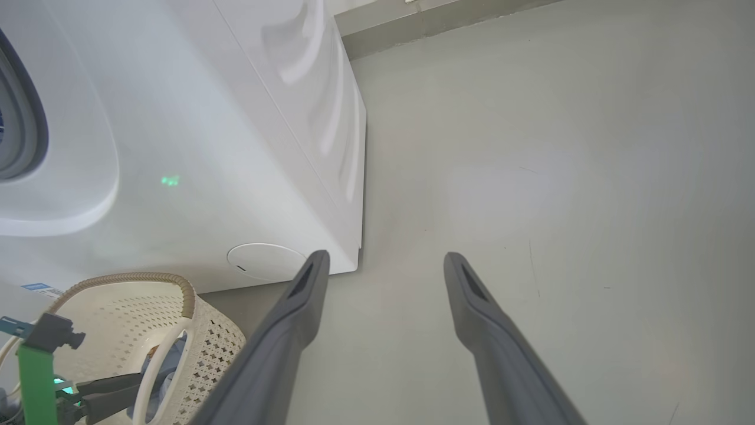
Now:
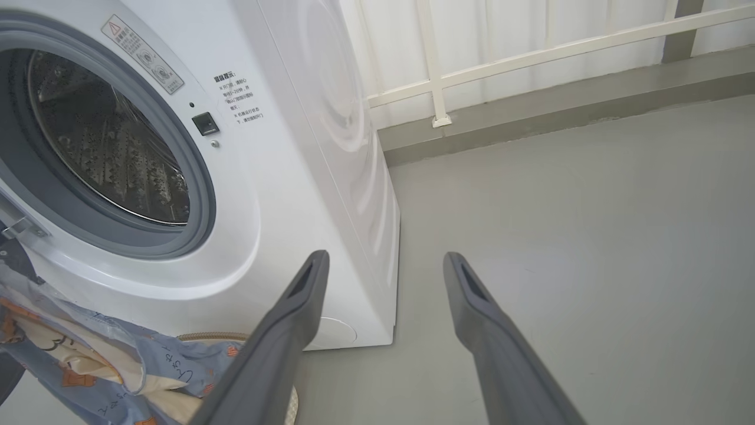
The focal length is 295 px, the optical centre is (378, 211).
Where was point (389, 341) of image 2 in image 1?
[353, 267]
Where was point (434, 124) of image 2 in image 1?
[407, 0]
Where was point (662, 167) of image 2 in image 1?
[688, 38]
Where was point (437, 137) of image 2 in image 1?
[411, 13]
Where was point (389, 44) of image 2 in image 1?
out of view
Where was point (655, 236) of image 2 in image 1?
[684, 120]
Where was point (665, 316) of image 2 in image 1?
[699, 216]
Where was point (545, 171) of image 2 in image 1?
[546, 49]
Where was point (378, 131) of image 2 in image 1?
[337, 13]
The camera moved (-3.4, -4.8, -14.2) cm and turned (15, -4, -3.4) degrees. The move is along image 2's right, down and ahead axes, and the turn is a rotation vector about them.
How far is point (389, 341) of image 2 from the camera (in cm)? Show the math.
Same point in image 1: (353, 267)
Lens distortion: small
With the camera's turn undone = (353, 267) rotated by (-15, 4, 3.4) degrees = (366, 352)
Shift in x = 366 - 389 = -23 px
Pixels from centre = 366 - 378 = -12 px
Depth = (focal length · move right - pixels from centre · move ahead) / shift = (295 · (-3.4) - (-12) · (-14.2)) / (-23) = (-1003 - 170.4) / (-23) = -1173.4 / (-23) = 51.0 cm
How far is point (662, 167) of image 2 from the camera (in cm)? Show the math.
Same point in image 1: (688, 38)
Lens distortion: too large to triangulate
Depth by eye ≈ 70.7 cm
